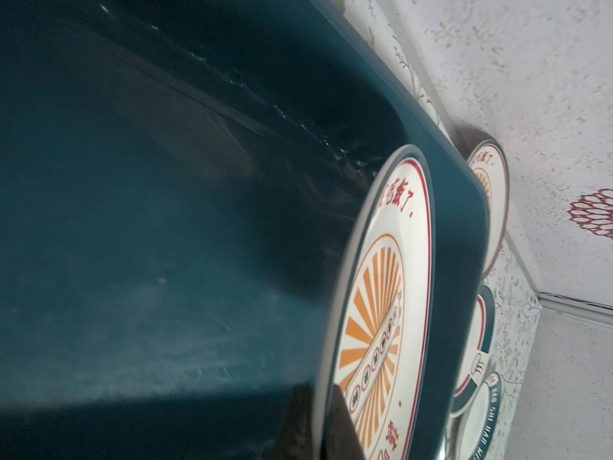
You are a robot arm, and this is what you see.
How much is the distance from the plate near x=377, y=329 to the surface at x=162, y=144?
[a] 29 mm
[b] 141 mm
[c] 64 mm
b
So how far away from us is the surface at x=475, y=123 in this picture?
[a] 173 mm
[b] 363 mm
b
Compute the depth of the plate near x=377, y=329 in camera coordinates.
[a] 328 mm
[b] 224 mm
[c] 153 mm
c
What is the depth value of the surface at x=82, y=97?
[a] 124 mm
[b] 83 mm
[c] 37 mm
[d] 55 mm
a
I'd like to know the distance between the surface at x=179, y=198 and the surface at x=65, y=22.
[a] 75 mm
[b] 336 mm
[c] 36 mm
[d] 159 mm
a
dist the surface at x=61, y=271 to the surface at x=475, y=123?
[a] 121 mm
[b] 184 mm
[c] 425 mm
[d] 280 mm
c
